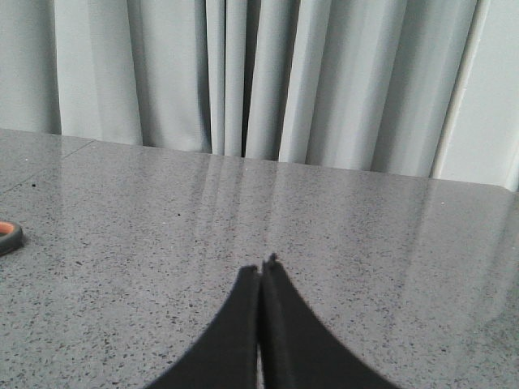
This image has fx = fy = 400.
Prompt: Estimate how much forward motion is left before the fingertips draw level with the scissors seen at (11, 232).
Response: 19.1 cm forward.

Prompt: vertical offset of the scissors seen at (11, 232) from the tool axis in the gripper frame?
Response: It's 7.6 cm down in the gripper's frame.

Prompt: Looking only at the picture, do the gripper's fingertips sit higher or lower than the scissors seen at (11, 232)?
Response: The gripper's fingertips are lower in the picture.

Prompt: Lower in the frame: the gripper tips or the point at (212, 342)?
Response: In the frame, the point at (212, 342) appears lower than the gripper tips.

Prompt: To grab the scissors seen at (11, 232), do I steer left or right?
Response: The answer is left.

